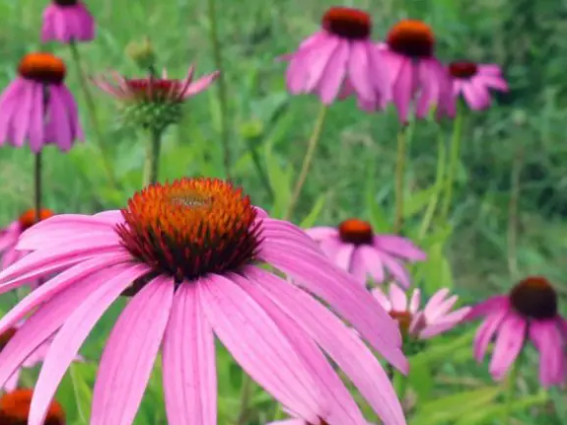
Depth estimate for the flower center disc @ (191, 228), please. 29 centimetres
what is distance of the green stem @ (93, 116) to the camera 63 centimetres
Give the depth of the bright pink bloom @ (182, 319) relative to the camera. 28 centimetres
